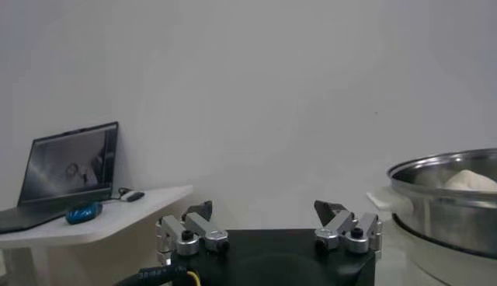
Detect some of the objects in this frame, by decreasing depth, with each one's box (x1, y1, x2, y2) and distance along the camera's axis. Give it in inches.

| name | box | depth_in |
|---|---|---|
| black laptop | [0, 122, 118, 233] | 31.6 |
| small black plastic device | [118, 187, 144, 202] | 26.2 |
| blue computer mouse | [65, 202, 103, 225] | 19.3 |
| stainless steel pot | [368, 148, 497, 259] | 10.8 |

